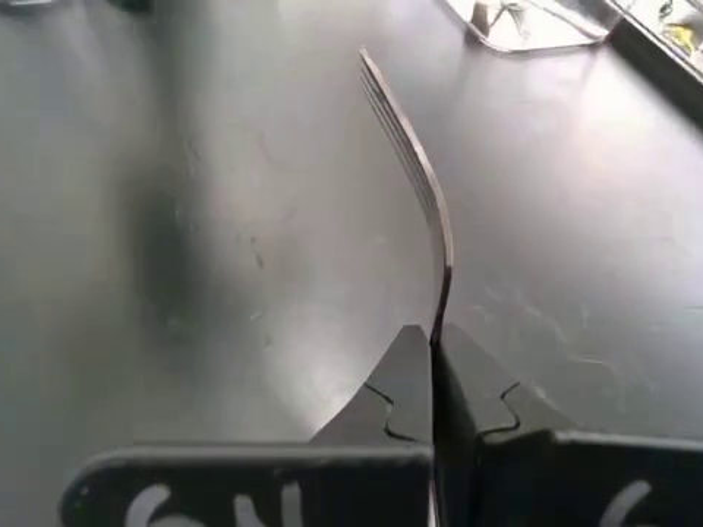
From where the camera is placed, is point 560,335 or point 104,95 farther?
point 104,95

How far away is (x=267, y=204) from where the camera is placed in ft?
0.842

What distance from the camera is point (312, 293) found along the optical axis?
0.229 meters

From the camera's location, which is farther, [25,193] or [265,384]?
[25,193]

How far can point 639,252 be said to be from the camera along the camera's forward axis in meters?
0.280

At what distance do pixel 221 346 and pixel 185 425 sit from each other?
0.035 meters

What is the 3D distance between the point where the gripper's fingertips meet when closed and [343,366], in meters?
0.106

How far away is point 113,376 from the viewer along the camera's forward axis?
0.632 ft

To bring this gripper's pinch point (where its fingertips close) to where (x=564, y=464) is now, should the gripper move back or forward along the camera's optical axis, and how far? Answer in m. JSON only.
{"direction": "back", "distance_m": 0.068}

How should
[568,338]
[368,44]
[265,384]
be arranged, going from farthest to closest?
1. [368,44]
2. [568,338]
3. [265,384]

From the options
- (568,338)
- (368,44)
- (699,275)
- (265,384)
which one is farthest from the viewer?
(368,44)

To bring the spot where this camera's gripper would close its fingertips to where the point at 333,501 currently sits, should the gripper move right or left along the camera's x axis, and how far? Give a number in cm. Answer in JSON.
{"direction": "left", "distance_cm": 1.7}

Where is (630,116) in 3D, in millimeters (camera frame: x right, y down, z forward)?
(225, -118, 369)

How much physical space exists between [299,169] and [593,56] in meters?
0.317

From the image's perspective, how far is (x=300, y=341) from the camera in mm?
213

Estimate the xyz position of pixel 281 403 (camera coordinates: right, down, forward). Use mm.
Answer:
(-28, 57, 196)

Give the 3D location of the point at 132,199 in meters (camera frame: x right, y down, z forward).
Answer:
(-0.110, -0.032, 0.245)

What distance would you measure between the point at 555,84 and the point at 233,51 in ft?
0.827

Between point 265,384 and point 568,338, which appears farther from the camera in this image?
point 568,338

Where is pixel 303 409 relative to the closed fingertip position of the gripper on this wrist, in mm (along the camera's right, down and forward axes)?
(-35, 41, 88)

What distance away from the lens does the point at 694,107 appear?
38.7 cm

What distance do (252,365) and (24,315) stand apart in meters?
0.096

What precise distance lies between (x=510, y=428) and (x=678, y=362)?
0.233 metres

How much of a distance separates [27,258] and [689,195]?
39.9 centimetres

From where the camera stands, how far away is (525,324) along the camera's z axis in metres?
0.237

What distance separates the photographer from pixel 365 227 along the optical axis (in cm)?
25.7

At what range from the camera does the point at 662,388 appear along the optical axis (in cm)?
22.6
